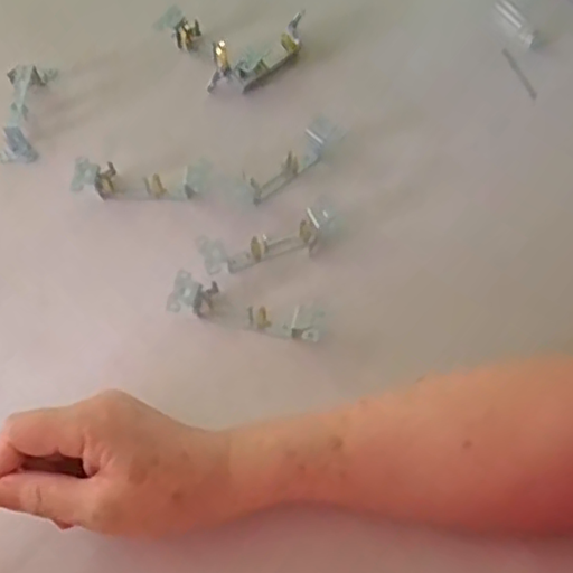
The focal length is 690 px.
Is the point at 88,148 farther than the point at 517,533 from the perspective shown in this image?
Yes

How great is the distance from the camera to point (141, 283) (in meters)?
0.498

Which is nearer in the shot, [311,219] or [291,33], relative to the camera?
[311,219]

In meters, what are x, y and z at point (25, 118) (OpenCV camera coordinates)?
(-0.218, -0.141, 0.564)

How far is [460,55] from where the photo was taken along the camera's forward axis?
62.9 cm

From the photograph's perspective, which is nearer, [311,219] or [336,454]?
[336,454]

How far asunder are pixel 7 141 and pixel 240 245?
221mm

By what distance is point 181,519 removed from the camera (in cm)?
36.2

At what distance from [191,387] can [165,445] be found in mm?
99

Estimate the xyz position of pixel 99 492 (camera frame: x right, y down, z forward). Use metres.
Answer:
(-0.097, 0.107, 0.346)

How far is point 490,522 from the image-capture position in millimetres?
396

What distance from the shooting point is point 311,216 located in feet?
1.645

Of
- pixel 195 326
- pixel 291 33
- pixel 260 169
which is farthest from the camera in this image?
pixel 291 33

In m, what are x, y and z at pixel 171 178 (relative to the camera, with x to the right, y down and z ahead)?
(-0.089, -0.083, 0.527)

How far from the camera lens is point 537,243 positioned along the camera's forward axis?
52.5 centimetres

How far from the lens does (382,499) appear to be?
1.284 ft

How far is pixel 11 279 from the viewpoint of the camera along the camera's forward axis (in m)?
0.496

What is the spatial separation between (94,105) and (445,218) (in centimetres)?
30.7

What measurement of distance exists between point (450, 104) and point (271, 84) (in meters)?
0.161

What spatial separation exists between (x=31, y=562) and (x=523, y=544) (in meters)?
0.281

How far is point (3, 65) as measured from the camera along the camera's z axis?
0.619 meters

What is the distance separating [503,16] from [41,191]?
42.5 cm

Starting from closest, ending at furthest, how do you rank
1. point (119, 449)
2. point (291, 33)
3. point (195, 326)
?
point (119, 449) < point (195, 326) < point (291, 33)
